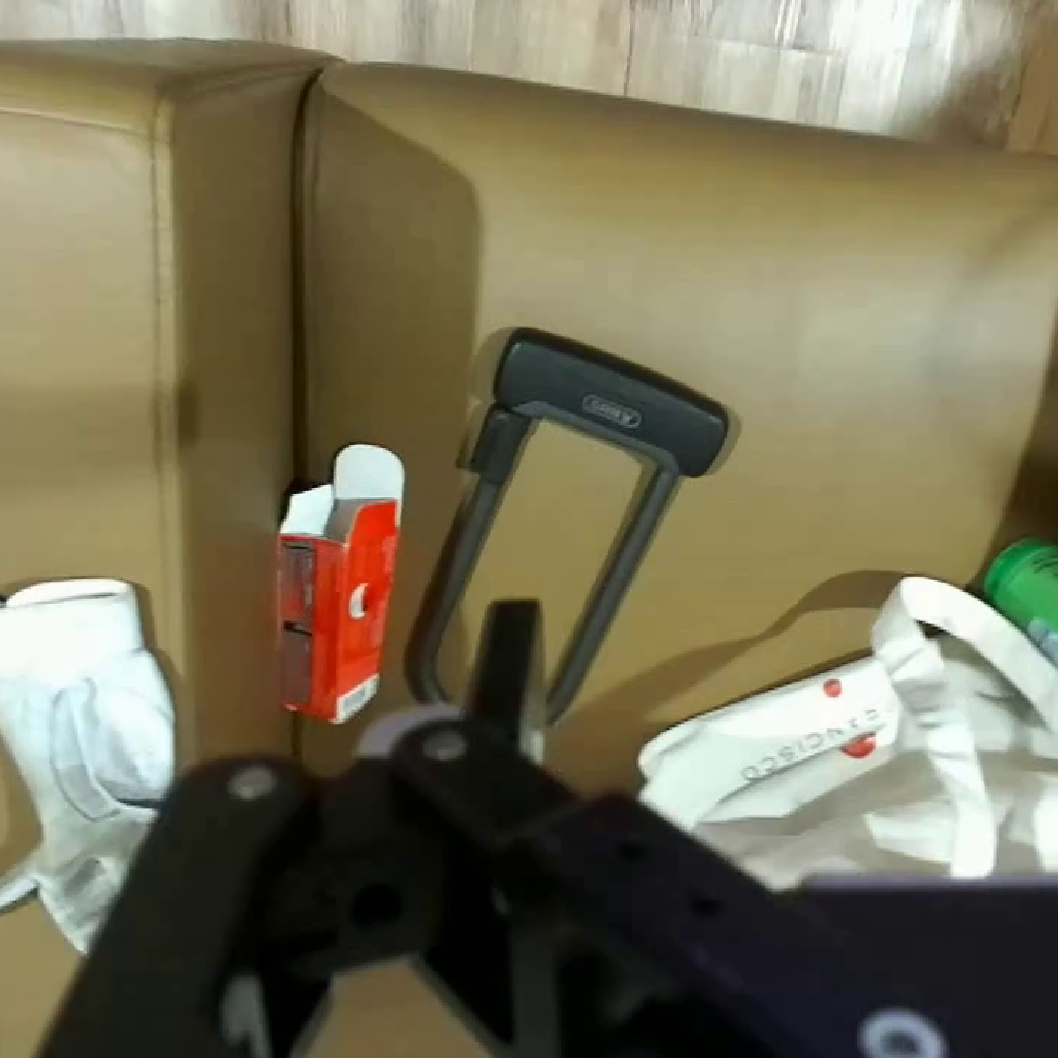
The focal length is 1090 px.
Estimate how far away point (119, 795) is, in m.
0.437
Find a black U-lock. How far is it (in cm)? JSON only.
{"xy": [610, 397], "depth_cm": 63.2}
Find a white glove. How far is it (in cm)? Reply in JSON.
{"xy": [74, 740], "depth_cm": 42.7}
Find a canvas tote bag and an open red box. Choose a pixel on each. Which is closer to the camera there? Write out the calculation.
Canvas tote bag: at (808, 740), depth: about 74.4 cm
Open red box: at (335, 600), depth: about 66.4 cm
Compare the depths: 66.4 < 74.4
Closer to the camera: open red box
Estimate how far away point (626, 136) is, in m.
0.628
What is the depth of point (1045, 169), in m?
0.707
